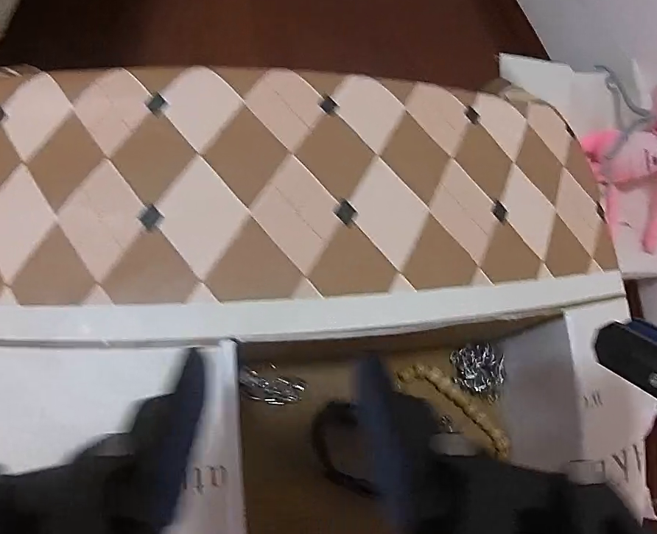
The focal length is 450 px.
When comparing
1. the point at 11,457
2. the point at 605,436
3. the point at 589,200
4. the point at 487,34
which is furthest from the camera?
the point at 487,34

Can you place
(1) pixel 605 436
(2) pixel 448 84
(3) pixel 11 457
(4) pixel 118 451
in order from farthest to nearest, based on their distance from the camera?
(2) pixel 448 84, (1) pixel 605 436, (3) pixel 11 457, (4) pixel 118 451

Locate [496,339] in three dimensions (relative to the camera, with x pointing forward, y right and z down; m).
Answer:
(0.266, 0.105, 0.046)

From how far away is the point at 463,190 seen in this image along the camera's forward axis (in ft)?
1.03

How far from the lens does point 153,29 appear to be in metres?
0.83

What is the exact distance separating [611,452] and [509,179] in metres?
0.23

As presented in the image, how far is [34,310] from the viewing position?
0.720 ft

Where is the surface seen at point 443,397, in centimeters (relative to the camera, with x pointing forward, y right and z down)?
(26.1, 7.0, 7.9)

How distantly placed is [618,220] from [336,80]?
65.6cm

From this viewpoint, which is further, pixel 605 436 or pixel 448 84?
pixel 448 84

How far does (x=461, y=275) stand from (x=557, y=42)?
0.99 m

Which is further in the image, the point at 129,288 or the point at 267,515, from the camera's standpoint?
the point at 129,288

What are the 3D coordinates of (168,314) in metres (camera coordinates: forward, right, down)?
(0.240, -0.089, 0.027)

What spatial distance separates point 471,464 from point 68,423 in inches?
8.50

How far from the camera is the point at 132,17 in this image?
2.724 feet

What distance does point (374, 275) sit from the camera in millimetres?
277

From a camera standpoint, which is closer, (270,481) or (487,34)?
(270,481)

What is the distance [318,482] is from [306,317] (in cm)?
9.5

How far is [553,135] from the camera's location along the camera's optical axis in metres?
0.36

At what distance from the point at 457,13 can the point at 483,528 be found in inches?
51.35

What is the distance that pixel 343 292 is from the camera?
26.9 cm

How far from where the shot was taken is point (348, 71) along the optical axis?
917mm

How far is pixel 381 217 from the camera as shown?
0.954ft
